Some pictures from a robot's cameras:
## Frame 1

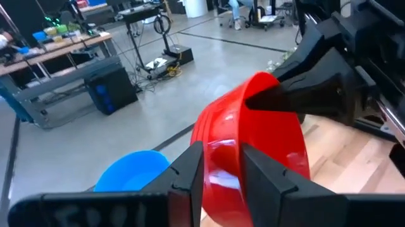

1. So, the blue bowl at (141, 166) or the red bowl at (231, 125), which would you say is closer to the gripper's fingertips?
The red bowl.
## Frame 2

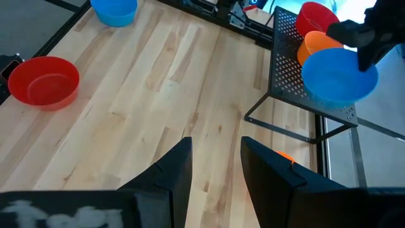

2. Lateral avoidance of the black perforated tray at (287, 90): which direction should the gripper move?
Left.
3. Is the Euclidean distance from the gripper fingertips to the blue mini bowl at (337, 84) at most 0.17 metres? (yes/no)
No.
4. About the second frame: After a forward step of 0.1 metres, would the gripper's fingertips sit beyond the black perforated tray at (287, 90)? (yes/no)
No.
